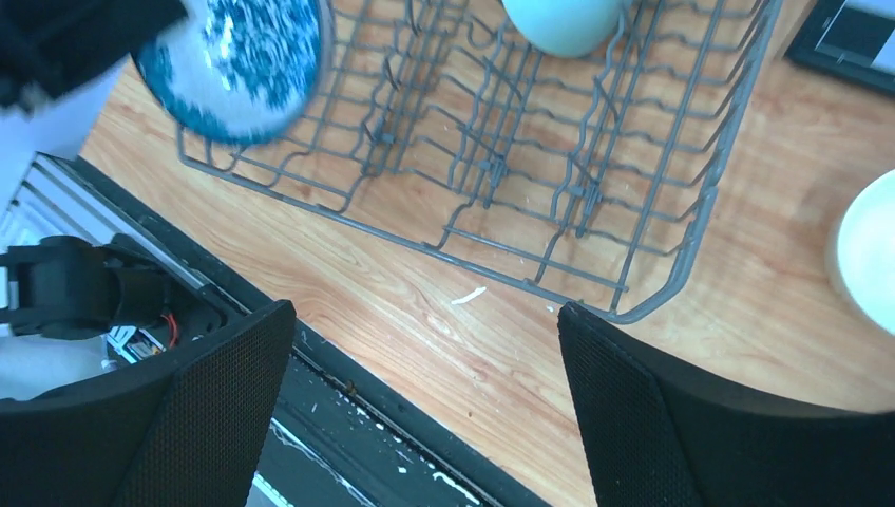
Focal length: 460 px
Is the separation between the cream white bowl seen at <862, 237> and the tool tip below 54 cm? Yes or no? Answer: yes
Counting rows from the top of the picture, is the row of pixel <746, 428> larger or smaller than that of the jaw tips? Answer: larger
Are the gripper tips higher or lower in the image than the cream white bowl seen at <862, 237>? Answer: lower
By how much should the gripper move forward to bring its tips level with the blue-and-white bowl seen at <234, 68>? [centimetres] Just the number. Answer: 16.4
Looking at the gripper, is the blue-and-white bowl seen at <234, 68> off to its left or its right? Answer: left
